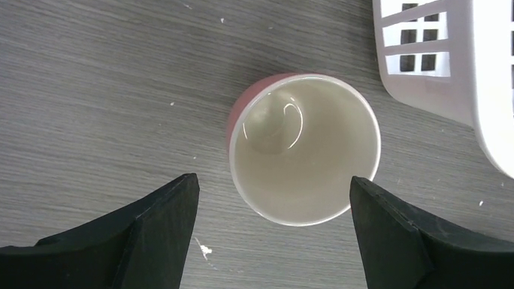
[INFO] distance from fingertips to the dish rack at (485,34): 105 mm.
[INFO] the mug left/right from fingers: Right: 24 mm.
[INFO] forward distance from the jaw tips along the gripper's pointing direction to the mug: 94 mm.
